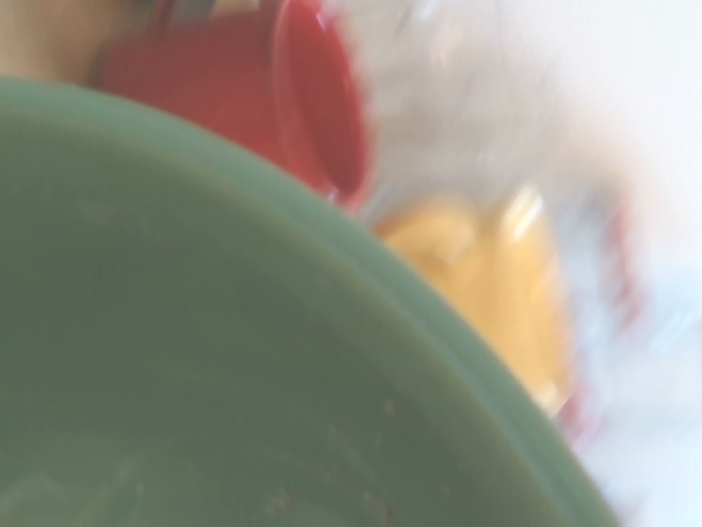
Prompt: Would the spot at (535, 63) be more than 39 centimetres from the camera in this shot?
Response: yes

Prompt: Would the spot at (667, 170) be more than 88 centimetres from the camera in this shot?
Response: no

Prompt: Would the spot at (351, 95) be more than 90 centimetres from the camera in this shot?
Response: no

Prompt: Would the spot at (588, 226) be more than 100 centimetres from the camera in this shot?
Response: no

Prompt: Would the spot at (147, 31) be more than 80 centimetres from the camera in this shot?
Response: no

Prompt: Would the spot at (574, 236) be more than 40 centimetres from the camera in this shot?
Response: yes

